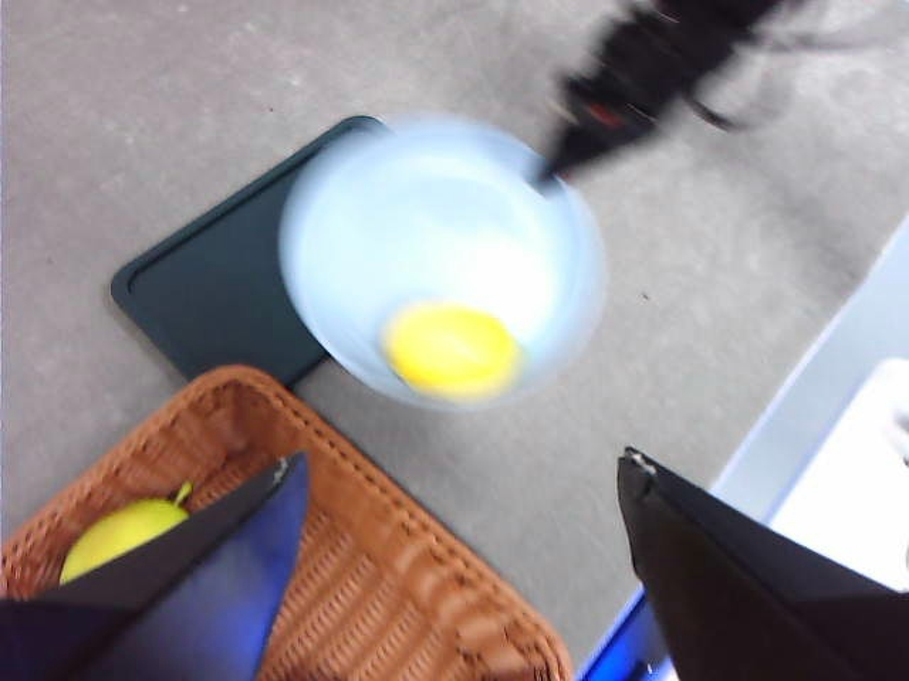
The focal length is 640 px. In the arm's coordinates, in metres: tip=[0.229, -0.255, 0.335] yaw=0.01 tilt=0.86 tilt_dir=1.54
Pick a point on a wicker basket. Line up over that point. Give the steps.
Wicker basket: pixel (389, 599)
Spot straight below the gripper: (444, 619)
Offset right in the picture ≈ -0.036 m
Offset up in the picture ≈ 0.013 m
Picture right, in the arm's axes = (cos(yaw), sin(yaw)) = (cos(0.01), sin(0.01)) = (1.000, 0.010)
Picture up, in the arm's axes = (-sin(yaw), cos(yaw)) = (-0.010, 1.000)
Move = offset right · picture right + offset up · picture up = -0.036 · (1.000, 0.010) + 0.013 · (-0.010, 1.000) = (-0.036, 0.013) m
Target = tip + move = (0.229, -0.255) + (-0.036, 0.013) = (0.193, -0.242) m
Distance to move = √((-0.036)² + 0.013²) = 0.038 m
Lined up to begin with (within 0.02 m)? 0.038 ≥ 0.02, so no
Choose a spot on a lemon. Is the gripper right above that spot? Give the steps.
Lemon: pixel (449, 351)
Spot straight below the gripper: (444, 619)
Offset right in the picture ≈ -0.001 m
Offset up in the picture ≈ 0.111 m
Picture right, in the arm's axes = (cos(yaw), sin(yaw)) = (cos(0.01), sin(0.01)) = (1.000, 0.010)
Picture up, in the arm's axes = (-sin(yaw), cos(yaw)) = (-0.010, 1.000)
Move = offset right · picture right + offset up · picture up = -0.001 · (1.000, 0.010) + 0.111 · (-0.010, 1.000) = (-0.002, 0.111) m
Target = tip + move = (0.229, -0.255) + (-0.002, 0.111) = (0.227, -0.144) m
Distance to move = √((-0.002)² + 0.111²) = 0.111 m
Lined up (within 0.02 m)? 0.111 ≥ 0.02, so no
